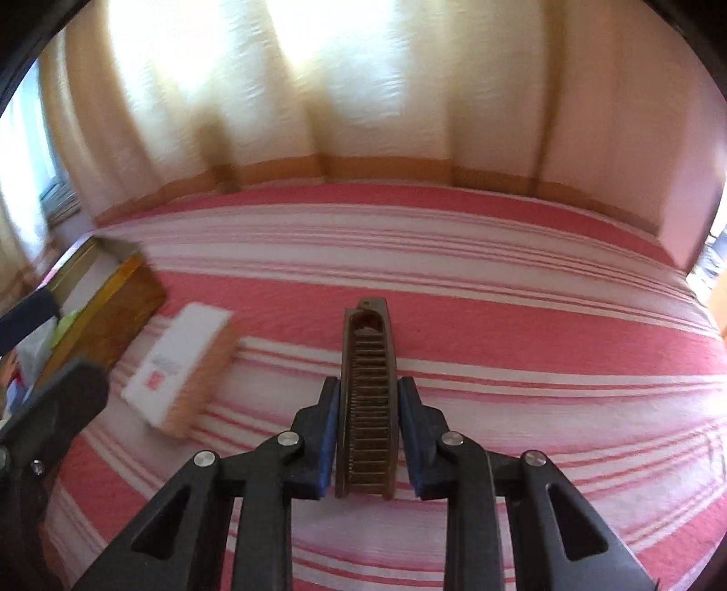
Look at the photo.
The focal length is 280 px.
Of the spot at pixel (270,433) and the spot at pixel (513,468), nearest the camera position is the spot at pixel (513,468).
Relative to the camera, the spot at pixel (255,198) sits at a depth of 30.2 cm.
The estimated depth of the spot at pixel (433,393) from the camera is 13.2 cm.
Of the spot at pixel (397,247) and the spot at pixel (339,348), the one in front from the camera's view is the spot at pixel (339,348).
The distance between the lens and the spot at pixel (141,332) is 16.8 cm.
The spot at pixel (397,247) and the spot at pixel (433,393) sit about 12.2 cm from each other.
